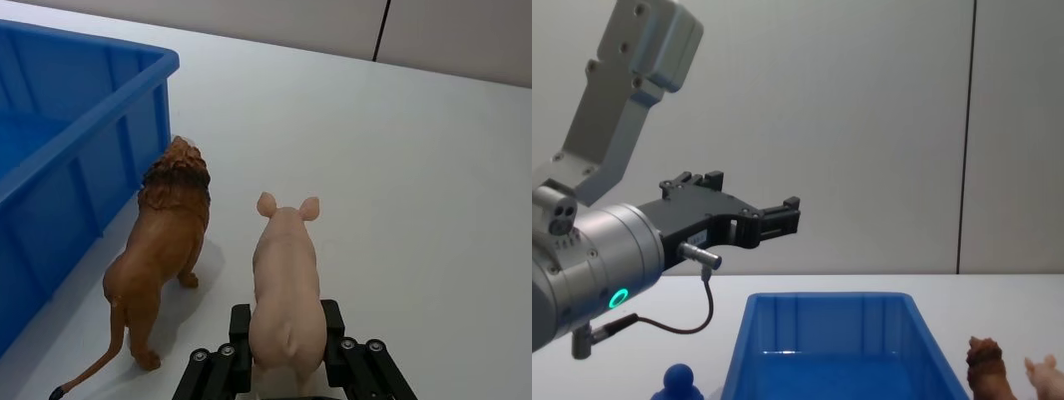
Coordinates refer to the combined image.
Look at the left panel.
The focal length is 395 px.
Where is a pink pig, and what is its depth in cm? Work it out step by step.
Pixel: (285, 266)
Opposite edges: (254, 290), (320, 293)
Size in the image = sqrt((320 - 254)**2 + (293 - 290)**2) = 66 px
Real size ~ 2.6 cm
Distance from the camera = focal length * real size / size in the image = 395 * 2.6 / 66 = 15.6 cm
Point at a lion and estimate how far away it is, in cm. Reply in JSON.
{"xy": [165, 244], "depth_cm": 16.5}
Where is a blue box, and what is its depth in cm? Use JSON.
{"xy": [57, 165], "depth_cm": 17.2}
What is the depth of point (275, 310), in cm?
14.8
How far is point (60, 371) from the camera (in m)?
0.17
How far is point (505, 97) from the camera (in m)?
0.44
